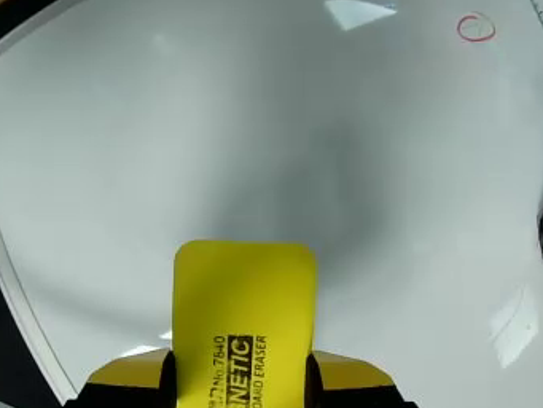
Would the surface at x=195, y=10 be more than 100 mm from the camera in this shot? Yes.
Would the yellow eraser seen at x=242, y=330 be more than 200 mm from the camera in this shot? No.
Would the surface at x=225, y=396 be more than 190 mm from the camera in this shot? No.
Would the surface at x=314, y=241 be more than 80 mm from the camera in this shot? Yes.
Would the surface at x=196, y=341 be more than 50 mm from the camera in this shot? Yes.
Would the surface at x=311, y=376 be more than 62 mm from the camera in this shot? Yes.
